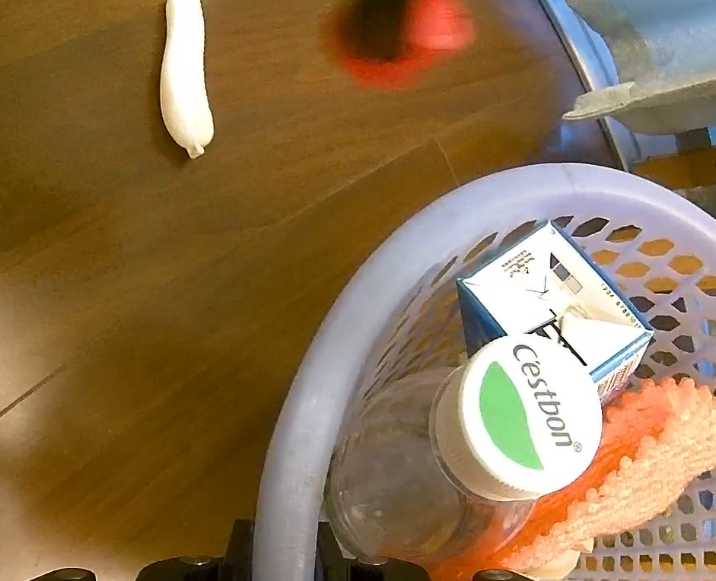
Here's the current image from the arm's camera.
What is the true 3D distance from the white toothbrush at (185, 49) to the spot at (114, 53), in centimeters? Best guess: 3.9 cm.
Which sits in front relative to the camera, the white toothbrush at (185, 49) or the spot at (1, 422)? The closer one is the spot at (1, 422).
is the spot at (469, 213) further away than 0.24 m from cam no
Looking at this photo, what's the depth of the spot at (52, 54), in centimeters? 24.5 cm, roughly.
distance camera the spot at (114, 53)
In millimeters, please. That's 269 mm.
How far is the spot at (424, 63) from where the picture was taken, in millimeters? About 444 mm from the camera.
